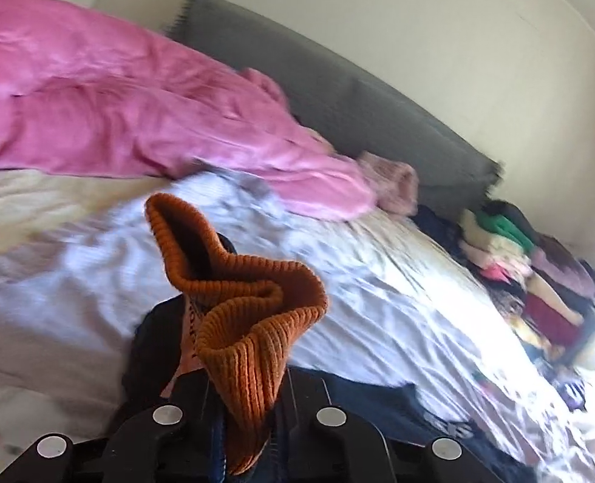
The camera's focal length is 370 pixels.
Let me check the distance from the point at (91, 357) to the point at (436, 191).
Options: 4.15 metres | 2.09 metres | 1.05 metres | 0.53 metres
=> 2.09 metres
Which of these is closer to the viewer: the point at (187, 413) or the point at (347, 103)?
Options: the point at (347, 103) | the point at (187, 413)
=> the point at (187, 413)
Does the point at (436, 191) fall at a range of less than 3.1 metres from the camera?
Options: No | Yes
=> Yes
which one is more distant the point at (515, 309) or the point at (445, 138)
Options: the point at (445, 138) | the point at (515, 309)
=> the point at (445, 138)
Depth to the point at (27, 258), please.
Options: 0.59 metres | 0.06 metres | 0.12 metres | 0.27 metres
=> 0.27 metres
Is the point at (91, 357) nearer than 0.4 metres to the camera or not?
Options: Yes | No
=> Yes
